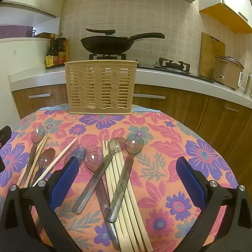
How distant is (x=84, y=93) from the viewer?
289 mm

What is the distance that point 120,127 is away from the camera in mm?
276

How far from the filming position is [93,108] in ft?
1.025

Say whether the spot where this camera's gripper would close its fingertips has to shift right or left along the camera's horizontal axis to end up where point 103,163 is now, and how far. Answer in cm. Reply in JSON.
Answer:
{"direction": "left", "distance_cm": 3.9}

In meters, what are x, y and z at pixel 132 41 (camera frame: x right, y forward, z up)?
(0.030, 0.526, 0.459)

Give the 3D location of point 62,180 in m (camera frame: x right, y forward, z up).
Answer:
(-0.047, 0.072, -0.040)

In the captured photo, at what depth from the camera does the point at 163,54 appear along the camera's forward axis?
0.837m

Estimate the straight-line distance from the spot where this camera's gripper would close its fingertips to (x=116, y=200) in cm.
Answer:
6.2

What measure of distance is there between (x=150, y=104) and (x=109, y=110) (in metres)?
0.211

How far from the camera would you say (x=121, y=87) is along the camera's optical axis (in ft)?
0.945

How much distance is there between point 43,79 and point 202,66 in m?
1.183

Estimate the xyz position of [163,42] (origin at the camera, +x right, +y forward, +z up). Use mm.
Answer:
(305, 777, 699)

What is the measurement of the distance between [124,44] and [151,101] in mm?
357

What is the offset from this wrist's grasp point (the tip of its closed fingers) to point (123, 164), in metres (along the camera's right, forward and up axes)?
(-0.008, 0.058, -0.025)

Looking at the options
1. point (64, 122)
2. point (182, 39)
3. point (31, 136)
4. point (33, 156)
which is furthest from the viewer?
point (182, 39)

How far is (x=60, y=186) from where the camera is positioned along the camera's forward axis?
0.225 ft

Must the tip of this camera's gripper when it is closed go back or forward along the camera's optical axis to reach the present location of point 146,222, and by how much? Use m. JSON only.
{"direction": "back", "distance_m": 0.018}

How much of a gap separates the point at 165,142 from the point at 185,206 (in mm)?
142

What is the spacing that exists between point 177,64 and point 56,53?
0.826 meters

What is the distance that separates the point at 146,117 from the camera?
0.326m

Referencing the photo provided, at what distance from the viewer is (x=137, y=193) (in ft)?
0.482

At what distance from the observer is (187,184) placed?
3.11 inches

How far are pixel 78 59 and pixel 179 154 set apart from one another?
103.1 centimetres

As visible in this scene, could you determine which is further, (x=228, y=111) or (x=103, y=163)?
(x=228, y=111)

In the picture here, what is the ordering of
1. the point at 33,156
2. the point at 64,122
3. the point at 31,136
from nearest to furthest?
the point at 33,156
the point at 31,136
the point at 64,122

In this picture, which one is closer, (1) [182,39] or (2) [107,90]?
(2) [107,90]

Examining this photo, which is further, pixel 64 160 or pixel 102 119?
pixel 102 119
